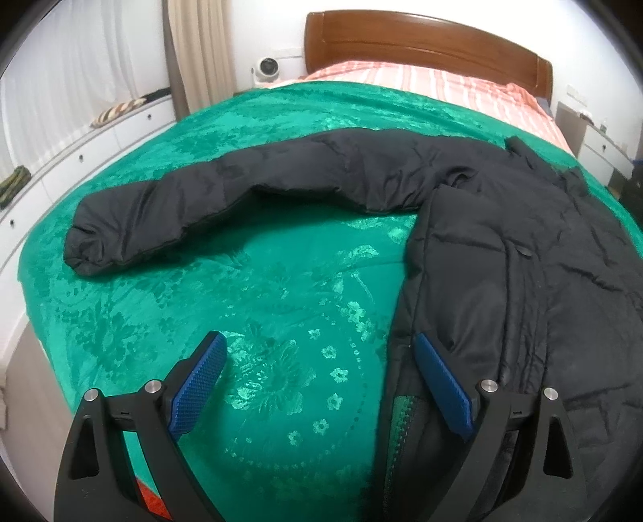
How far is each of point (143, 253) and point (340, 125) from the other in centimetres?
35.6

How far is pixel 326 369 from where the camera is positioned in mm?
110

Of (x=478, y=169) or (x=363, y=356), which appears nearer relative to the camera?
(x=363, y=356)

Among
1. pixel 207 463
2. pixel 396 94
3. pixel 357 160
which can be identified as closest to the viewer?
pixel 207 463

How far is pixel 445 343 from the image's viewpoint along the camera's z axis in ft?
0.31

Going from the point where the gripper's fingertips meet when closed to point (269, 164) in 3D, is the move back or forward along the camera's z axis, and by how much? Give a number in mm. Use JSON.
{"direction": "forward", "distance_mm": 39}

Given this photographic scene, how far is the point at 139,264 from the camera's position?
15.6 cm

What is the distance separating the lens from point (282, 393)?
10.2cm

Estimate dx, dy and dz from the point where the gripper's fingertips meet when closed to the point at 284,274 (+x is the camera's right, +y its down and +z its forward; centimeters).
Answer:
(-2.2, -3.0, 1.9)

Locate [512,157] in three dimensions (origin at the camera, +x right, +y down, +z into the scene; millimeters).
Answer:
(290, -164, 258)

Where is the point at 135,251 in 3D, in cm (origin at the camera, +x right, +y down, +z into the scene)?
(-13.7, -1.1, 14.5)

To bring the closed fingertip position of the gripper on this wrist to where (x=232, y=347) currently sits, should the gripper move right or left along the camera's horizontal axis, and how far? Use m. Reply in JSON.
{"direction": "left", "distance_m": 0.046}

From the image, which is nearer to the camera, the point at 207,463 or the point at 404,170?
the point at 207,463

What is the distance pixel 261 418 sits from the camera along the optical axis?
94 millimetres

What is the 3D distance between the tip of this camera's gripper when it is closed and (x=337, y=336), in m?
0.01

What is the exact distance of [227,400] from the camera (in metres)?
0.10

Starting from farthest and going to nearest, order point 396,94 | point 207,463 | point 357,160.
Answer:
point 396,94 > point 357,160 > point 207,463

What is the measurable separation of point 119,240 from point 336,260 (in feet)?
0.57

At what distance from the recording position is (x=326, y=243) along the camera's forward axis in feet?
0.54

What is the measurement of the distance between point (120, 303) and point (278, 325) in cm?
12.1

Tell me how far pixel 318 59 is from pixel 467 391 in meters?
1.94

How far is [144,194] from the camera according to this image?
185mm

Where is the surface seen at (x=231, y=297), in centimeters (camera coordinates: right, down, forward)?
(-5.3, 1.9, 13.9)

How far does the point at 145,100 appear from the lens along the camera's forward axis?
105.6 cm

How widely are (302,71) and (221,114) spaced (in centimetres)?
146.2

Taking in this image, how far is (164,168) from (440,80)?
142.8 cm

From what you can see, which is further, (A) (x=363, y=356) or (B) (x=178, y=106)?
(B) (x=178, y=106)
